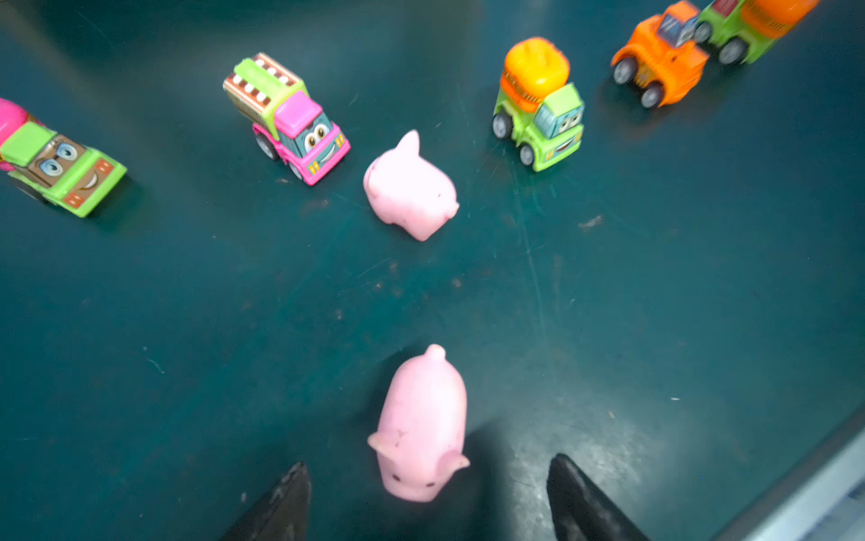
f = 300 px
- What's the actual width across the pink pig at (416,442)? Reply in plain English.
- It's about 29mm across.
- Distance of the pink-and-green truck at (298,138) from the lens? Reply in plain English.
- Depth: 134mm.
